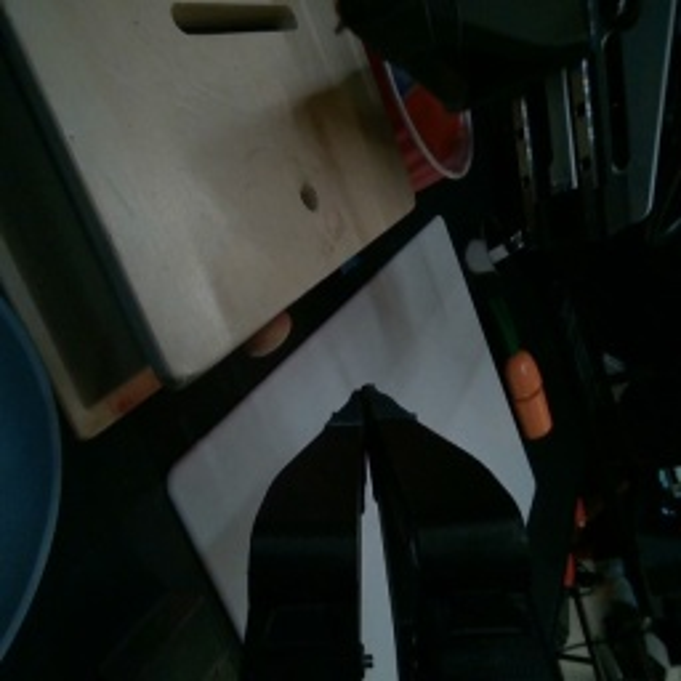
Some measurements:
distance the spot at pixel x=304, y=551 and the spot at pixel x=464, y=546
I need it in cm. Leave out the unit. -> 2.7
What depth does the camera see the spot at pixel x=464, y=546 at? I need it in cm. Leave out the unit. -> 7.1
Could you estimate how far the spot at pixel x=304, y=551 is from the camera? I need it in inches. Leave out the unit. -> 2.8
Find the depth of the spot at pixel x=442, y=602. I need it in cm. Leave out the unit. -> 7.0
